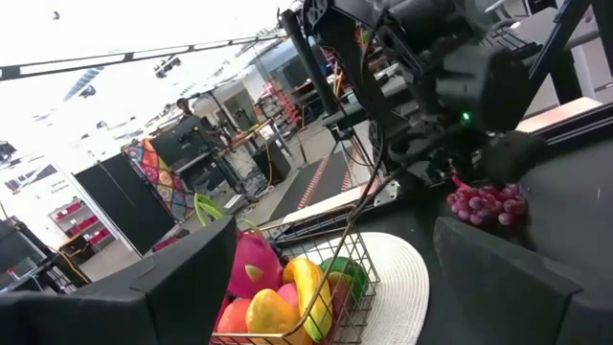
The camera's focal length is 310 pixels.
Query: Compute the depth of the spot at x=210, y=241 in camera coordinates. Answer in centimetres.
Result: 8.3 centimetres
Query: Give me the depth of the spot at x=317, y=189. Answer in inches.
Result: 131.4 inches
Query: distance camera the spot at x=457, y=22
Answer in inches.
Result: 12.2 inches
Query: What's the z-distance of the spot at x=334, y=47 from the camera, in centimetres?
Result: 53.1 centimetres
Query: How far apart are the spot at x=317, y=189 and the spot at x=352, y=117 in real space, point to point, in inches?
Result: 89.0 inches
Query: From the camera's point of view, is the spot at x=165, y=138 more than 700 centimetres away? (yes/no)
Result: no
